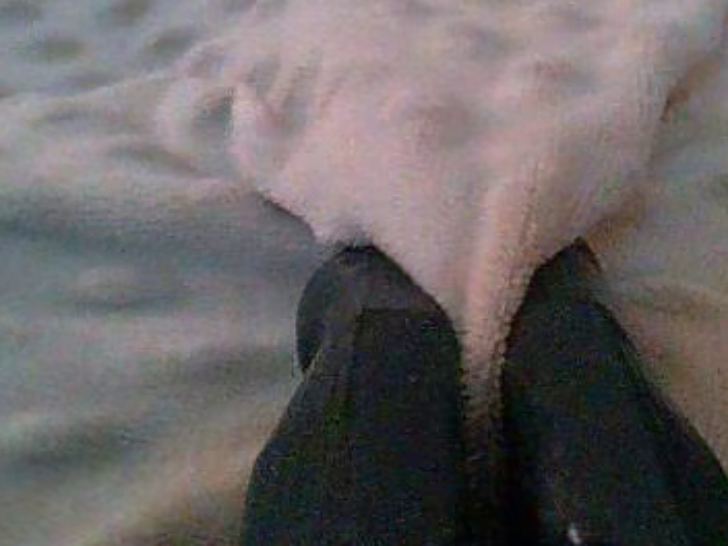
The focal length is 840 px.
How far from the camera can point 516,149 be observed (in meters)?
0.092

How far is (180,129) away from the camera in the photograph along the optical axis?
116mm

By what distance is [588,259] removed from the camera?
0.096 meters

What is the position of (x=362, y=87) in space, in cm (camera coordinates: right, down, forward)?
(0.0, -2.4, 10.9)

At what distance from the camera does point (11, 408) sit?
0.095 metres

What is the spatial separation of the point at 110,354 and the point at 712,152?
0.320 ft

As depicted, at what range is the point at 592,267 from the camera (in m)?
0.094

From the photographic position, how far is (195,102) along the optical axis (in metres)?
0.119

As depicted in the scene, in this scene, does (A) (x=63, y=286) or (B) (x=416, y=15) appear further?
(B) (x=416, y=15)

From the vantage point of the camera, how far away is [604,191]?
0.318 ft

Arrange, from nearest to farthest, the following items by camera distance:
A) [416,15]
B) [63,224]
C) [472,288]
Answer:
[472,288], [63,224], [416,15]

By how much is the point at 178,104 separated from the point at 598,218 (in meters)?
0.061

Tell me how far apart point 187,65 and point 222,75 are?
0.011m

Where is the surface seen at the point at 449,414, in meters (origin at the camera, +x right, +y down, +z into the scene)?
(0.007, 0.011, 0.066)

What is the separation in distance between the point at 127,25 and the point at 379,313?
10.0cm

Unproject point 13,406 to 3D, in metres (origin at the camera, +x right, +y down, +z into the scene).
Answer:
(-0.039, 0.015, 0.095)

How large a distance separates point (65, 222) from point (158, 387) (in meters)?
0.024

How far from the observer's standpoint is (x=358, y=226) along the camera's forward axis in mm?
93

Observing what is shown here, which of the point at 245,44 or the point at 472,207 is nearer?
the point at 472,207

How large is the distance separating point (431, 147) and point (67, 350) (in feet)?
0.160

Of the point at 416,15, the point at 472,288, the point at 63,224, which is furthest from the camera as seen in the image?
the point at 416,15

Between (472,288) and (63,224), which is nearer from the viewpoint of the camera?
(472,288)

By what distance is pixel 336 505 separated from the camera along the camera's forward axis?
0.061 meters
